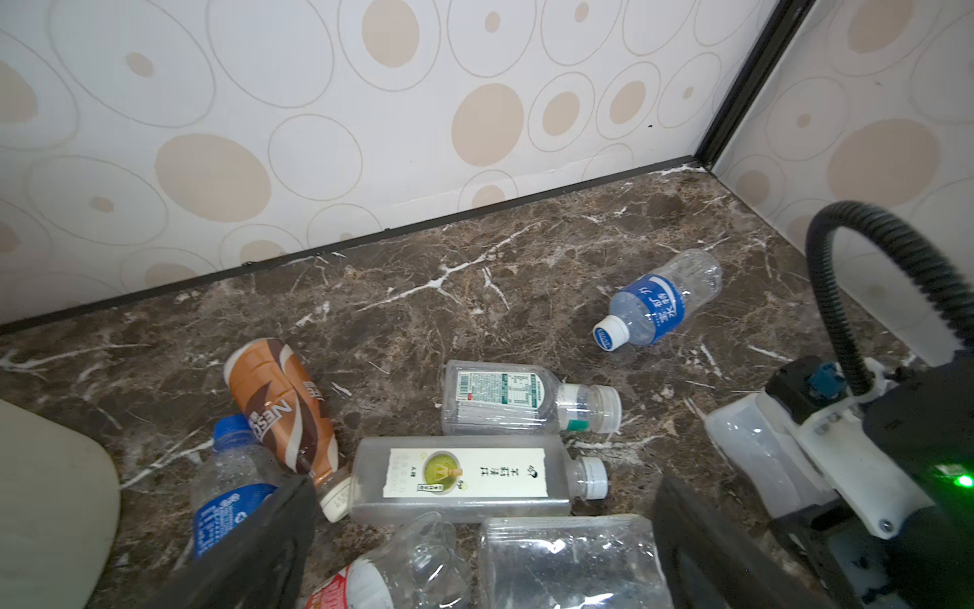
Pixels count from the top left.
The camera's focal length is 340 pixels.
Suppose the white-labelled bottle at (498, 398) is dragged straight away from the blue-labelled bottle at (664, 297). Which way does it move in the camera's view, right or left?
Left.

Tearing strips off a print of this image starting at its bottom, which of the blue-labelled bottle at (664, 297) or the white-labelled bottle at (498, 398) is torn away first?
The white-labelled bottle.

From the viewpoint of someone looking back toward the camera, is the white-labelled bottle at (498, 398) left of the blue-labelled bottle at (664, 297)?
No.

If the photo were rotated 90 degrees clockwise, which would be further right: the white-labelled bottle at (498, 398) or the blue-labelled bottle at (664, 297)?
The blue-labelled bottle.

